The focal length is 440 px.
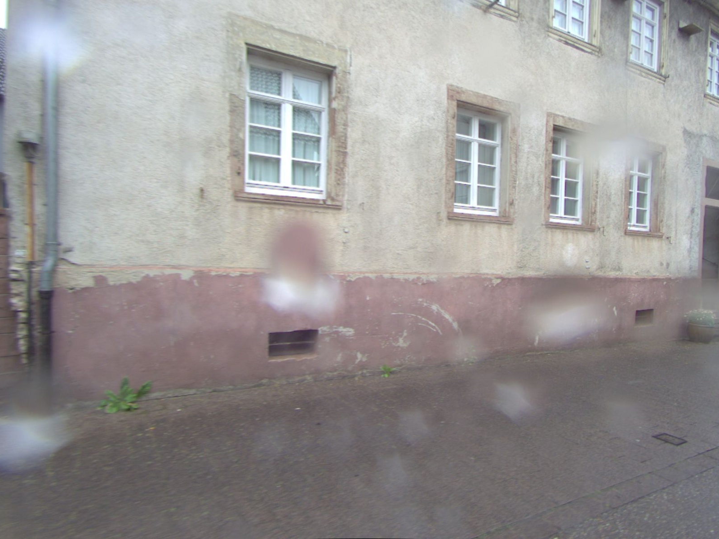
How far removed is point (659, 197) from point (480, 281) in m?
4.94

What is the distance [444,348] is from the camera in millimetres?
5964

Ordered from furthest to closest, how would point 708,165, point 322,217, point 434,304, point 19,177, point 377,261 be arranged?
1. point 708,165
2. point 434,304
3. point 377,261
4. point 322,217
5. point 19,177

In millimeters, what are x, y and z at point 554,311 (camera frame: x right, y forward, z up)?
(3149, 7064, -659)

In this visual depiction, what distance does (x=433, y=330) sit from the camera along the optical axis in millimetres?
5870

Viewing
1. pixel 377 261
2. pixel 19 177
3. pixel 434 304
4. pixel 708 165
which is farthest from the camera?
pixel 708 165

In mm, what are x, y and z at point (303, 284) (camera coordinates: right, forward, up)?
(-627, 4959, -158)

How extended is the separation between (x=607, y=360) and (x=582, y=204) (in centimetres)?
256

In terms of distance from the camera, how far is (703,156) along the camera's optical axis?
31.0ft

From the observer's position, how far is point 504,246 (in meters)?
6.55

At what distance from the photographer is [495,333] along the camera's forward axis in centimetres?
648

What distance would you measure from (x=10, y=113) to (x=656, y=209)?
9.96 meters

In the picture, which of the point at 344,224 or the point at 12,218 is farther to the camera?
the point at 344,224

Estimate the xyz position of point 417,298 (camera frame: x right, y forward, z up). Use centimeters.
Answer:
(77, 582, -36)

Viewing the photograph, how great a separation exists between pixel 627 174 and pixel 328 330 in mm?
6916

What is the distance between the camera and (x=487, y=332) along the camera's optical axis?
636cm

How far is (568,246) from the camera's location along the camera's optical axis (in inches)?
285

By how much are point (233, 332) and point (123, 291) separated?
42.6 inches

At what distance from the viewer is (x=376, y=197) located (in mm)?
5458

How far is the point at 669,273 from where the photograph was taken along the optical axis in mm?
8787

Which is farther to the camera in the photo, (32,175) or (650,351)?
(650,351)

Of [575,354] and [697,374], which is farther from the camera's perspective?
[575,354]

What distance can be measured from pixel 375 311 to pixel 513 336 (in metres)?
2.50
